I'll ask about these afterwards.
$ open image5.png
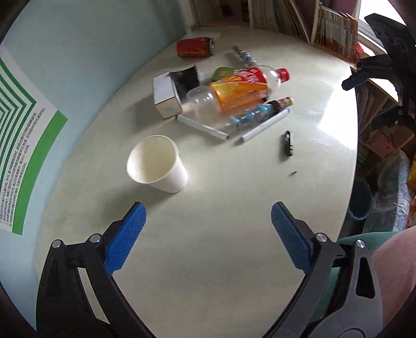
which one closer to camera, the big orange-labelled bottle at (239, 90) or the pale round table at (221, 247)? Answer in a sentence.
Out of the big orange-labelled bottle at (239, 90) and the pale round table at (221, 247), closest to the camera is the pale round table.
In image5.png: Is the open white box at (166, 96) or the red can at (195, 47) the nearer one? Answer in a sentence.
Out of the open white box at (166, 96) and the red can at (195, 47), closest to the camera is the open white box.
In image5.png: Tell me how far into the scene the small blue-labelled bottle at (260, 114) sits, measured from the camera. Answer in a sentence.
The small blue-labelled bottle at (260, 114) appears at a camera distance of 0.289 m.
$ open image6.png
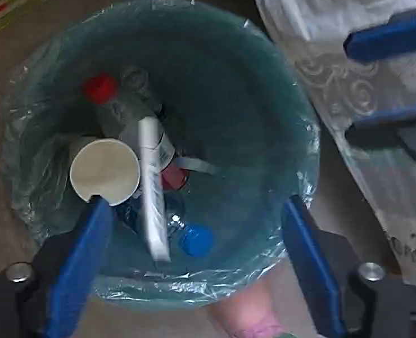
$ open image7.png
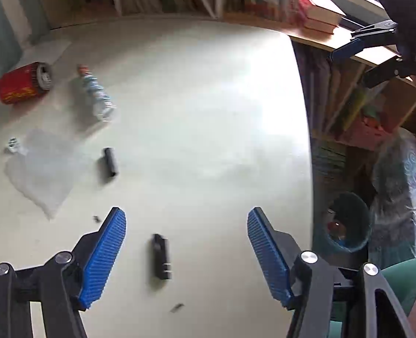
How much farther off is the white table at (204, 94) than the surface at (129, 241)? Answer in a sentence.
The depth gap between the surface at (129, 241) and the farther white table at (204, 94) is 0.118 m.
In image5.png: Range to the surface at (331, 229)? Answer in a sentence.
Measured from the camera, the surface at (331, 229) is 0.208 m away.
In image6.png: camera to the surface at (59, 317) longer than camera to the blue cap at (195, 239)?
Nope
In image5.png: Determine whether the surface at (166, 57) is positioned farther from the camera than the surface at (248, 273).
Yep
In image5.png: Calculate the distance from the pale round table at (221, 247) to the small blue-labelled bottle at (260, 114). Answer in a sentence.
The pale round table at (221, 247) and the small blue-labelled bottle at (260, 114) sit about 0.250 m from each other.
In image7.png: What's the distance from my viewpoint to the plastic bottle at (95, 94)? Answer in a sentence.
The plastic bottle at (95, 94) is at a depth of 0.319 m.
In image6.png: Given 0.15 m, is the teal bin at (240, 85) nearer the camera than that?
Nope
